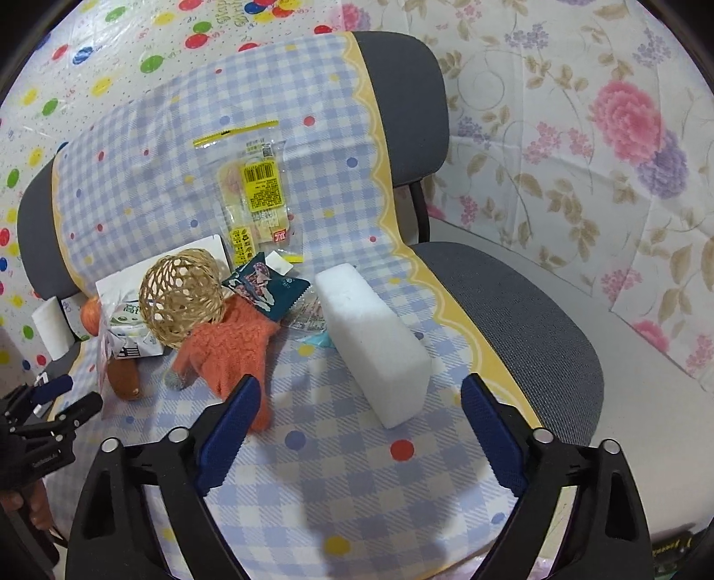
For this image, determine the depth of the teal wrapper at (268, 290).
Approx. 24.4 centimetres.
Depth-wise, which is further back, pixel (461, 199) or pixel (136, 277)?
Pixel (461, 199).
Need depth of the white foam block at (371, 339) from the camera.
Approx. 14.6 centimetres.
